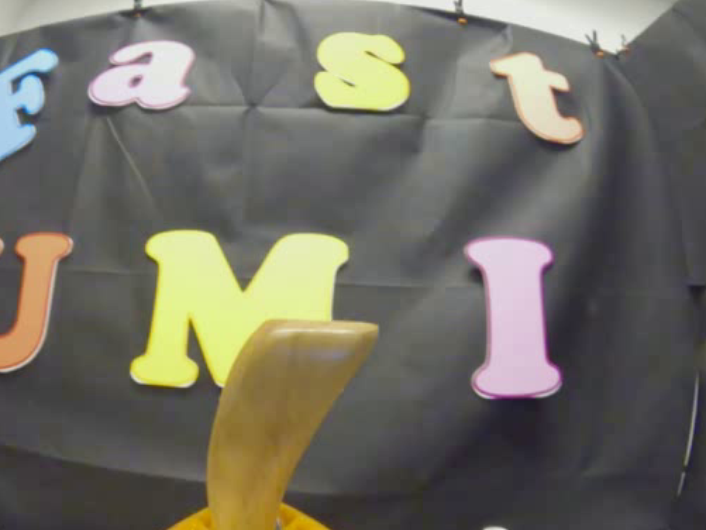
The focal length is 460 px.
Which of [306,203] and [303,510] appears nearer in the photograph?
[303,510]

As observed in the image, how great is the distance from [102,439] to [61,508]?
175mm

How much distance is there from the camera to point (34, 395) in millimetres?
606

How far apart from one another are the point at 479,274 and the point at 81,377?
2.329 ft

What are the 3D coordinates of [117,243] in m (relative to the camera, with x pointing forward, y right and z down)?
(0.732, -0.414, -0.055)

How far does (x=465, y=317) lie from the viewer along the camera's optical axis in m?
0.74

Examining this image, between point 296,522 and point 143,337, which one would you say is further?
point 143,337

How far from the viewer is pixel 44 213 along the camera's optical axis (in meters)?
0.72

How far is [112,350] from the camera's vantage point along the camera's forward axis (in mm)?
661

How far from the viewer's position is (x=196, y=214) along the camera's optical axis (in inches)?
30.39

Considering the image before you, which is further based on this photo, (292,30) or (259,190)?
(292,30)

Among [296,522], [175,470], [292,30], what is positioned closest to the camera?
[296,522]

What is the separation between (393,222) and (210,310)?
36.1 cm

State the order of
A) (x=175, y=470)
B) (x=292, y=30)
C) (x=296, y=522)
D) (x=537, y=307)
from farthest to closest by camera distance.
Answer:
(x=292, y=30), (x=537, y=307), (x=175, y=470), (x=296, y=522)

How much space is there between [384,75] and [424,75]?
0.301 ft

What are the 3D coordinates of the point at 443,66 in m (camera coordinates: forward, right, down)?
(0.923, 0.228, -0.506)

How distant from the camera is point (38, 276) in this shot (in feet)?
2.22

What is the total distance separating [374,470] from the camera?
645 millimetres

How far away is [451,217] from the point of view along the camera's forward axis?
0.80 m

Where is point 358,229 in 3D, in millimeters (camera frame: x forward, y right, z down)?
(793, 12, -71)

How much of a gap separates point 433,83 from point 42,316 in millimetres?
937

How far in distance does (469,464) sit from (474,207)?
0.50 metres

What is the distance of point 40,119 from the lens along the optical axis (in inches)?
30.88
